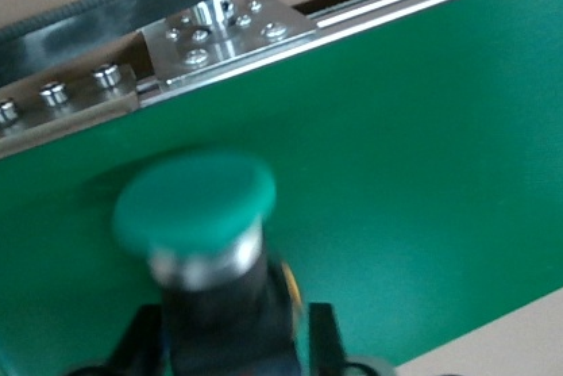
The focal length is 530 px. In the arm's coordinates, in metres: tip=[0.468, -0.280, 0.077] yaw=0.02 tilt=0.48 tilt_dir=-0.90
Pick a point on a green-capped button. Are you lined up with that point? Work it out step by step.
Green-capped button: at (186, 206)
Where the gripper would land: (237, 332)
Error right in the image: about -0.011 m
Error up in the image: about 0.048 m
Image right, in the arm's axes = (cos(yaw), sin(yaw)) = (cos(0.02), sin(0.02)) = (1.000, 0.020)
Image up, in the arm's axes = (-sin(yaw), cos(yaw)) = (-0.020, 1.000)
Move = error right * image right + error up * image up = -0.011 * (1.000, 0.020) + 0.048 * (-0.020, 1.000) = (-0.012, 0.048) m
New position = tip + move = (0.468, -0.280) + (-0.012, 0.048) = (0.456, -0.232) m
Distance to move = sqrt((-0.012)^2 + 0.048^2) = 0.049 m
Lined up (within 0.02 m)? 0.049 >= 0.02, so no
